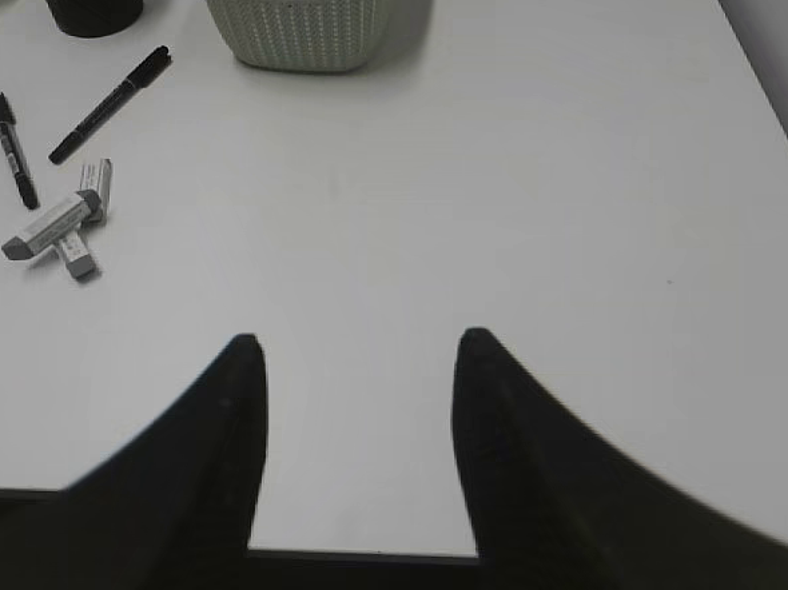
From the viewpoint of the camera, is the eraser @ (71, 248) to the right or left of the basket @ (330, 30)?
Left.
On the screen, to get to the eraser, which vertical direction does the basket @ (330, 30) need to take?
Down.
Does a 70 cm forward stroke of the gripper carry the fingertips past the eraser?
Yes.
